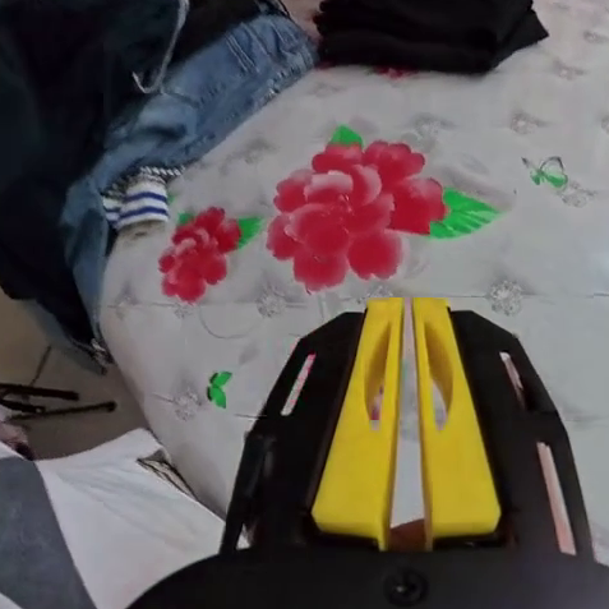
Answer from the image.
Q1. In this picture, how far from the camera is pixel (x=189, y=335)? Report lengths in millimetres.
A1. 414 mm.

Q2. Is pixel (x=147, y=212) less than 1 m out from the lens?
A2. Yes.

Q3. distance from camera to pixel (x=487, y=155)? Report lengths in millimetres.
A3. 344 mm.

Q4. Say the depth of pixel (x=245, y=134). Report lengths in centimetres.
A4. 51.8 cm.

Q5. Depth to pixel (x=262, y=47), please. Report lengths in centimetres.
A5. 52.4 cm.

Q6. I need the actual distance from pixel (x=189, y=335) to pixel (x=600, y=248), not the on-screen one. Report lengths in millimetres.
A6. 450 mm.

